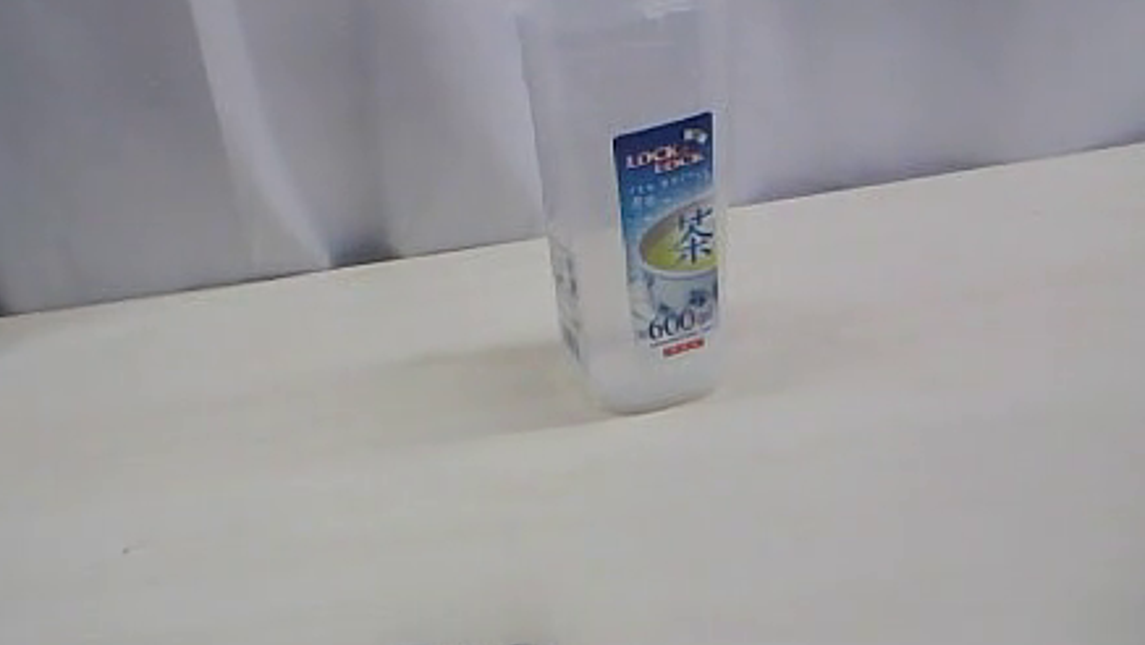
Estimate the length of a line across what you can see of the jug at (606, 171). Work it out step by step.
True size: about 6.9 cm
Opposite edges: (541, 171), (727, 171)
Size in the image = 727 - 541 = 186 px
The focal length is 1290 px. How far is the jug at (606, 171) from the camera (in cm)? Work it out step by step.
Distance = focal length * true size / size in the image = 1290 * 6.9 / 186 = 47.9 cm
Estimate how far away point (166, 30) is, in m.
0.600
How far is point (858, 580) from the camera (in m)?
0.418
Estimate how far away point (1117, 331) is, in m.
0.529
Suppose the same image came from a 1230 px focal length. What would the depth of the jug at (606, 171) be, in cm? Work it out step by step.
Distance = focal length * true size / size in the image = 1230 * 6.9 / 186 = 45.6 cm
